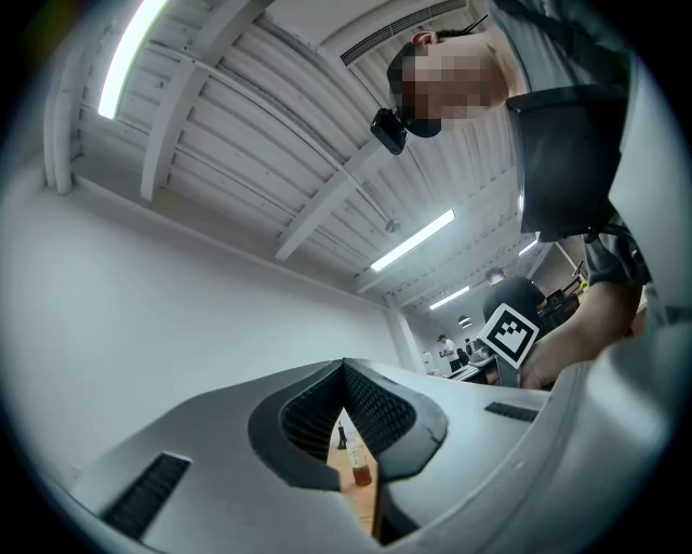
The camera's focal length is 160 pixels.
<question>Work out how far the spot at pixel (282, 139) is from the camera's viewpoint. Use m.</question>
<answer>1.15 m</answer>
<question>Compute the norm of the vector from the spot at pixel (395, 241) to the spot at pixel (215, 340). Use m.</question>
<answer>2.55 m</answer>
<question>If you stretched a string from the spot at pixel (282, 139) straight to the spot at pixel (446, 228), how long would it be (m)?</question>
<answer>2.61 m</answer>
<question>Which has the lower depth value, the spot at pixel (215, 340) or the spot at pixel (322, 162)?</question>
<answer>The spot at pixel (215, 340)</answer>
